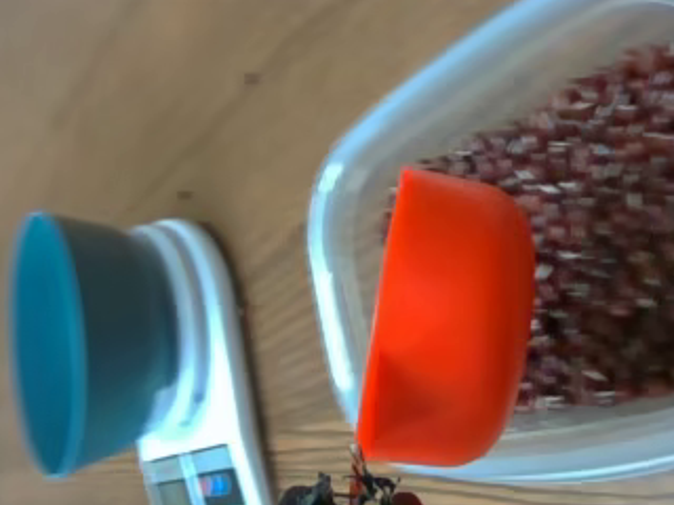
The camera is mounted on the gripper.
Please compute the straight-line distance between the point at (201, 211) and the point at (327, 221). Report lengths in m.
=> Approx. 0.263 m
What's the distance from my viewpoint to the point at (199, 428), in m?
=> Approx. 0.439 m
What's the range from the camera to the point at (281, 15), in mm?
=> Approx. 402 mm
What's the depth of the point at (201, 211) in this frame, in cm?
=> Approx. 48.7 cm
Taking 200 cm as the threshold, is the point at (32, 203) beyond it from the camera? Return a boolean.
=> False
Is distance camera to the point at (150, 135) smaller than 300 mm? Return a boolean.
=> False
